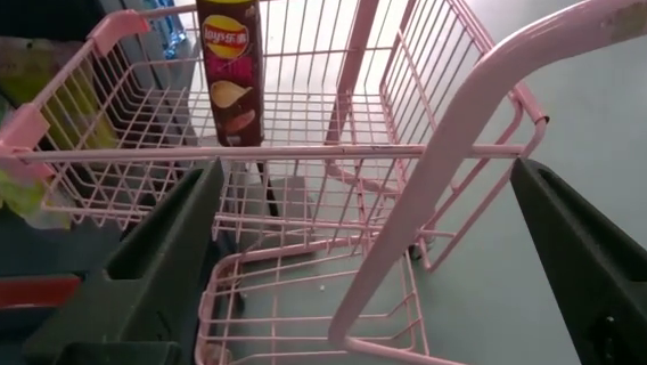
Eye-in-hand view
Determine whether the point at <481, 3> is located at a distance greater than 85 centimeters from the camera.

yes

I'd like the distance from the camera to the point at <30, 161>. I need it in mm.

Estimated at 319 millimeters.

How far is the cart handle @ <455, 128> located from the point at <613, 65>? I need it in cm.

Estimated: 184.3 centimeters.

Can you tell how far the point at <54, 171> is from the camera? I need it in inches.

Estimated at 13.1 inches.

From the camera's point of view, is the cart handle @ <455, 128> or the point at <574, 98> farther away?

Probably the point at <574, 98>.

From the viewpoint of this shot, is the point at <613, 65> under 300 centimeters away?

yes

